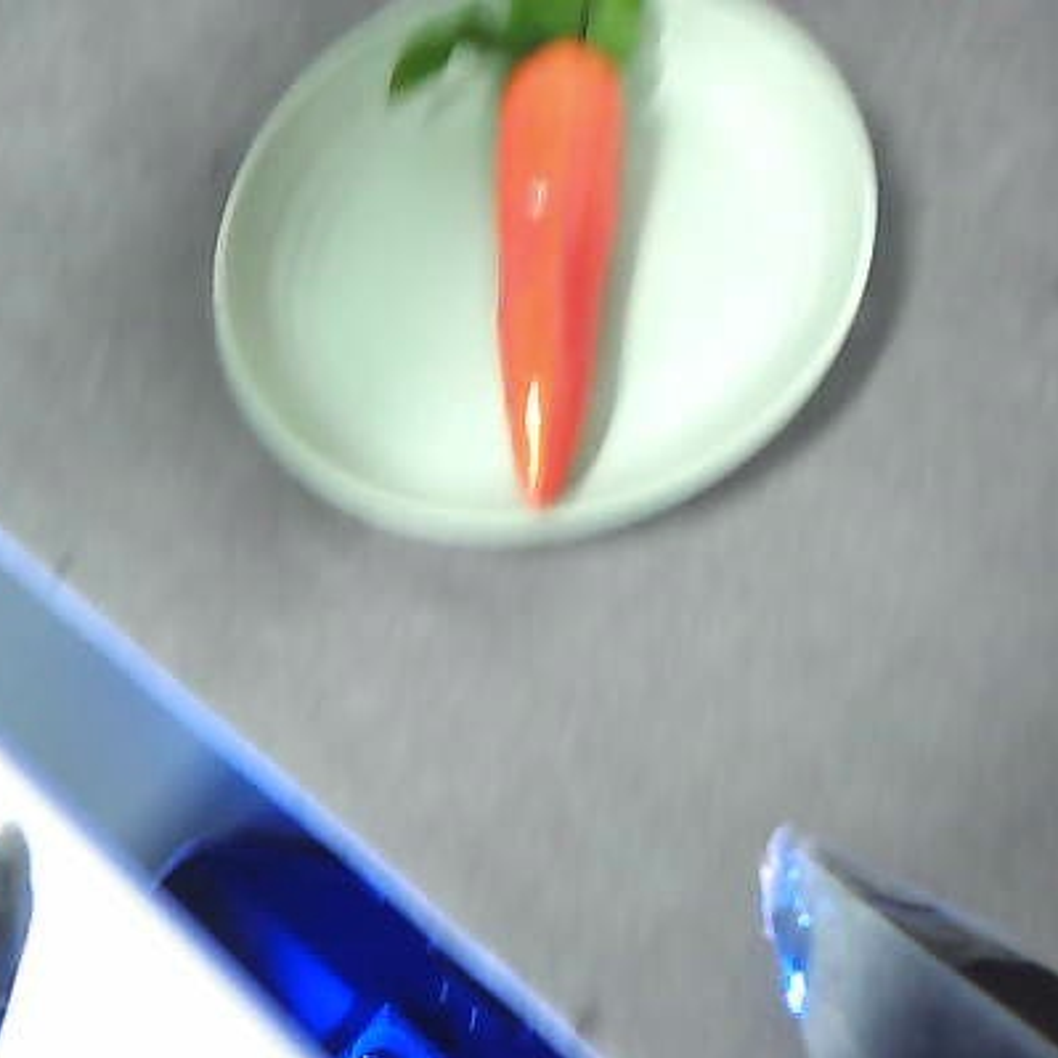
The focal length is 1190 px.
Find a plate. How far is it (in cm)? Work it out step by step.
Location: (332, 295)
Edge pixels: (213, 274), (868, 274)
Apparent size = 868 - 213 = 655 px
True size ≈ 19.7 cm
Distance from the camera = focal length * true size / apparent size = 1190 * 19.7 / 655 = 35.8 cm
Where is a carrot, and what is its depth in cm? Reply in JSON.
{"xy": [558, 250], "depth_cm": 34.4}
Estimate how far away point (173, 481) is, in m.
0.39
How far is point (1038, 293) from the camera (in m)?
0.34
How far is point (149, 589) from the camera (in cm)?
38.0
